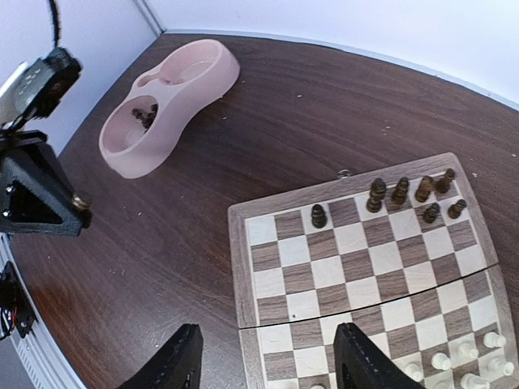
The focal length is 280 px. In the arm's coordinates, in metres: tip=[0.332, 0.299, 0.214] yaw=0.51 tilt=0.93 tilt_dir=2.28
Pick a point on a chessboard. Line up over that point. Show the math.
Chessboard: at (302, 275)
Going straight down, the gripper lands at: (314, 331)
Offset right in the picture: about -0.010 m
Offset up in the picture: about 0.058 m
Picture right, in the arm's axes = (cos(yaw), sin(yaw)) = (cos(0.51), sin(0.51)) = (0.873, 0.488)
Picture up, in the arm's axes = (-sin(yaw), cos(yaw)) = (-0.488, 0.873)
Move = offset right * picture right + offset up * picture up = -0.010 * (0.873, 0.488) + 0.058 * (-0.488, 0.873) = (-0.037, 0.046) m
Target = tip + move = (0.332, 0.299) + (-0.037, 0.046) = (0.295, 0.345) m
Distance to move = sqrt((-0.037)^2 + 0.046^2) = 0.059 m
Lined up before moving (within 0.02 m)? 0.059 >= 0.02, so no
